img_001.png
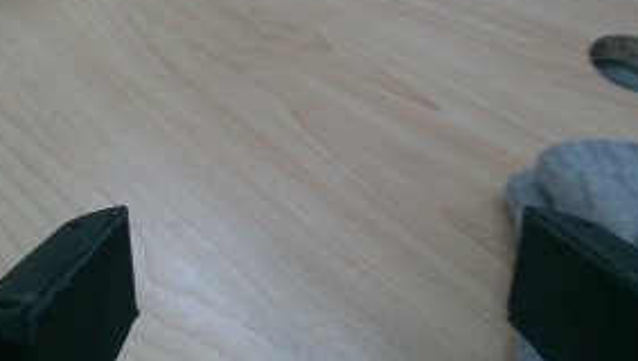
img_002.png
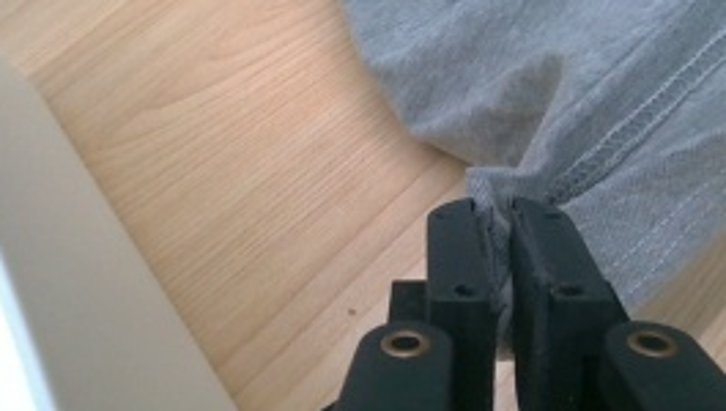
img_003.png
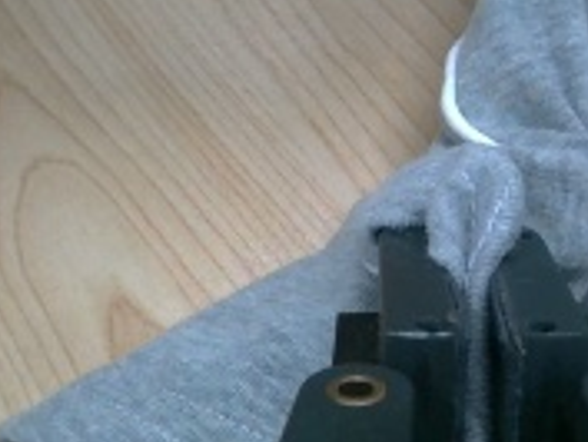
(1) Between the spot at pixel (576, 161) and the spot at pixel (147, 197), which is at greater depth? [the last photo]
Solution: My answer is the spot at pixel (147, 197).
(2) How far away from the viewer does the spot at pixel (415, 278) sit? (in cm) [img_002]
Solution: Depth: 17.8 centimetres.
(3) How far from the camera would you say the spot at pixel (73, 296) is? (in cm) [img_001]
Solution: It's 7.1 centimetres away.
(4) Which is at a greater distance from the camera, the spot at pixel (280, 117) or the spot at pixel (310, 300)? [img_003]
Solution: The spot at pixel (280, 117) is farther.
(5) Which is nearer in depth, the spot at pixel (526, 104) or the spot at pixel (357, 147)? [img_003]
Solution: That would be the spot at pixel (526, 104).
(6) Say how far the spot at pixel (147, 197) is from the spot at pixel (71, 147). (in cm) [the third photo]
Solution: approx 2.4 centimetres
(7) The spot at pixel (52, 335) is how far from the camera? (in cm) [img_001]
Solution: Its depth is about 6.5 centimetres.
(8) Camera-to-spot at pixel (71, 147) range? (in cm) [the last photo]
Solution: 17.2 centimetres or so.
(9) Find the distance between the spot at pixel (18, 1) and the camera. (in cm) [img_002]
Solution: It's 29.2 centimetres away.
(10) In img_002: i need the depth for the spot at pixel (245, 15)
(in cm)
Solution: It's 24.7 centimetres away.
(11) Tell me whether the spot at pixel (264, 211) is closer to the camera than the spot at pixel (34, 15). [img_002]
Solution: yes
